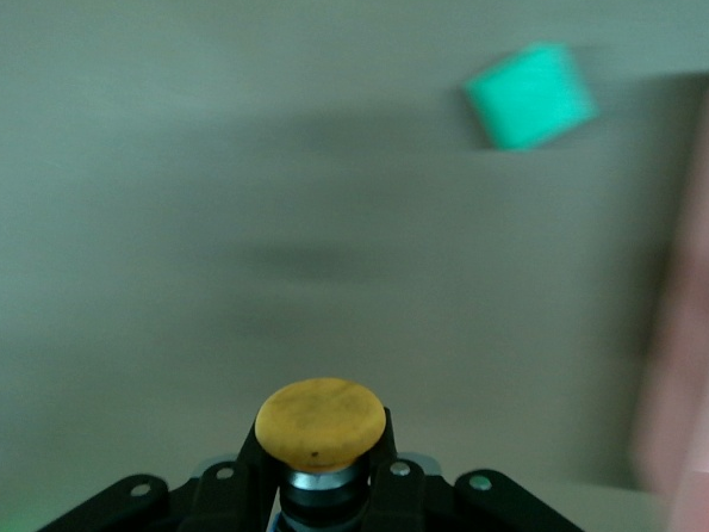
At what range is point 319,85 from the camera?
345mm

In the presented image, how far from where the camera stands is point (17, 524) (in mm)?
631

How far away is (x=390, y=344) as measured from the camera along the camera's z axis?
404 millimetres

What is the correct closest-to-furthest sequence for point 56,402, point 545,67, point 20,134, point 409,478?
1. point 409,478
2. point 545,67
3. point 20,134
4. point 56,402

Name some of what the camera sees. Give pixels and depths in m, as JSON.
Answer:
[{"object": "button", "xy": [321, 422], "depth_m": 0.137}]

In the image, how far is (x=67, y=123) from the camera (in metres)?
0.406

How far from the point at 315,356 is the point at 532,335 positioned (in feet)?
0.622

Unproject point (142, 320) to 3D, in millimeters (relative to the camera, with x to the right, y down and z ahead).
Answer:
(-212, 54, 460)

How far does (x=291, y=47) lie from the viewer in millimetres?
341

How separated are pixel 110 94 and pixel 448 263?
12.49 inches

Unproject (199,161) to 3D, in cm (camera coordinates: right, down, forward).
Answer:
(-13.1, -8.8, 38.9)

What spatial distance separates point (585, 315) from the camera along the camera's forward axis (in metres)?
0.355

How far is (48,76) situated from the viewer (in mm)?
396

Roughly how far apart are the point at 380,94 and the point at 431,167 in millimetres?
65

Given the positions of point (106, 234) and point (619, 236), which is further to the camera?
point (106, 234)

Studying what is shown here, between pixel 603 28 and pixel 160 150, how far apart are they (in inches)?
13.63

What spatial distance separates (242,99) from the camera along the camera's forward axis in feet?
1.190

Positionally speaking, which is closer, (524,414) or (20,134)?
(524,414)
